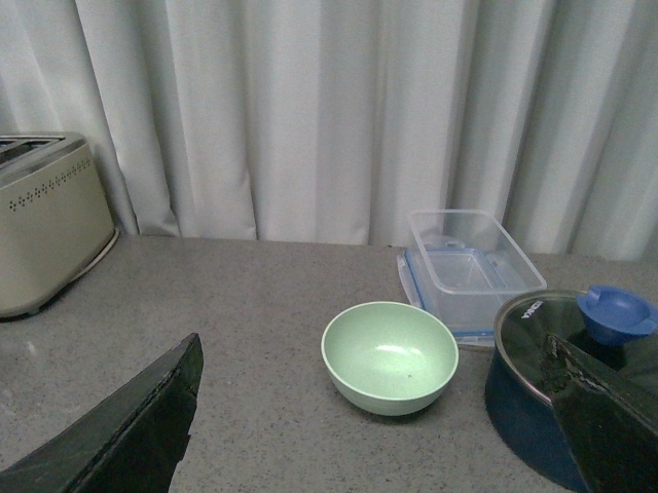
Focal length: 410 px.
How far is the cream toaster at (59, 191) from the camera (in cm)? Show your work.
Actual span ≈ 22.4 cm
Opposite edges: (59, 135), (59, 291)
Span in the image = 291 - 135 = 156 px
Depth = focal length · actual span / span in the image = 410 · 22.4 / 156 = 58.9 cm
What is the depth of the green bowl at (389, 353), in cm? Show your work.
Actual span ≈ 13.0 cm
Opposite edges: (333, 319), (441, 391)
Span in the image = √((441 - 333)² + (391 - 319)²) = 130 px
Depth = focal length · actual span / span in the image = 410 · 13.0 / 130 = 41.0 cm
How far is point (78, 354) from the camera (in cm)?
47.4
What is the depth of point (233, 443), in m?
0.372
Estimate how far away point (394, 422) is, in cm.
38.9
